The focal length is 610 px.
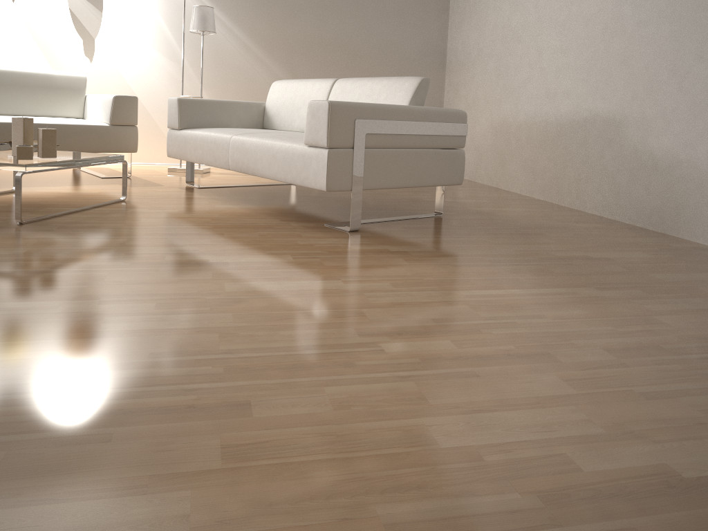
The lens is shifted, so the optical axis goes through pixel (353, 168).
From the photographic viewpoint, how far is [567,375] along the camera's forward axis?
1271 mm

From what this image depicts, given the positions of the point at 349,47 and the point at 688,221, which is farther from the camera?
the point at 349,47

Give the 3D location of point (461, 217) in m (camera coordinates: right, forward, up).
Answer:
(0.58, 3.26, -0.26)

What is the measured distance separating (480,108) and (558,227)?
219 centimetres

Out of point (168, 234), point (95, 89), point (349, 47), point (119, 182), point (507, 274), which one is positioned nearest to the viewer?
point (507, 274)

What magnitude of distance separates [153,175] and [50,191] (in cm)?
107

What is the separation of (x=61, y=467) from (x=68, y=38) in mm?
4879

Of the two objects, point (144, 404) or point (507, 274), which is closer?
point (144, 404)

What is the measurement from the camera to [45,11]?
16.4 feet

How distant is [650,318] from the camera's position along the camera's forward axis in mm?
1683

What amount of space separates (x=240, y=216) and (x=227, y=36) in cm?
285

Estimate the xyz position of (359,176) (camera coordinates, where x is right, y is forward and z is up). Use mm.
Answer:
(26, 2699, -36)

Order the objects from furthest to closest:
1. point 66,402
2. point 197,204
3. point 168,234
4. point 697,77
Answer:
point 197,204, point 697,77, point 168,234, point 66,402

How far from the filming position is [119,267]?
1.94m

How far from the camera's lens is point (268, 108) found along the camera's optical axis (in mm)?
4134

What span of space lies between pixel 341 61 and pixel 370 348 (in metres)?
4.50

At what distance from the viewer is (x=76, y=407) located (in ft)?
3.41

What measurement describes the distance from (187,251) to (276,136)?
1013 mm

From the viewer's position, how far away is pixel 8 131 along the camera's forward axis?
145 inches

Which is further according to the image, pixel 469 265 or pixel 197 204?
pixel 197 204

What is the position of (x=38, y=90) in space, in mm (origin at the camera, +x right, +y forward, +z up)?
(-2257, 4329, 561)

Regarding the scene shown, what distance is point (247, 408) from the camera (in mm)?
1066

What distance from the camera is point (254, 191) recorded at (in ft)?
12.7
